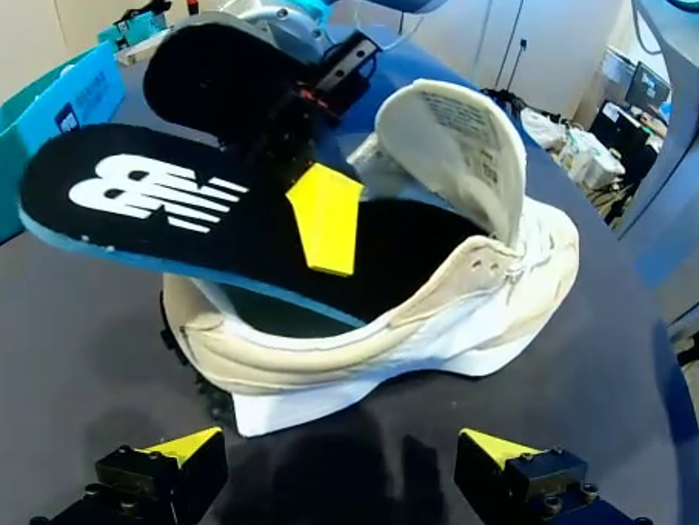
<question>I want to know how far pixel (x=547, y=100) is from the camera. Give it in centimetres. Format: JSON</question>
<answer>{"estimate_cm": 200.6}</answer>
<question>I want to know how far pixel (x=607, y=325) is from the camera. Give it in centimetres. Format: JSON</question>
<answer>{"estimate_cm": 22.9}</answer>
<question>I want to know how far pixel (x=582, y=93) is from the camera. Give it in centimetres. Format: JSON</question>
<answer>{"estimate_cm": 186.6}</answer>
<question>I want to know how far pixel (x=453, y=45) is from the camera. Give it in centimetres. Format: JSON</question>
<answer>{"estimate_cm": 177.3}</answer>
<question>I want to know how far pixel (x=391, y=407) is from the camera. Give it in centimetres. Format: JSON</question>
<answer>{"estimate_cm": 18.4}</answer>
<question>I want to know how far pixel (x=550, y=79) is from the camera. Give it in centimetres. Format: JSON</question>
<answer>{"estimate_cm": 184.2}</answer>
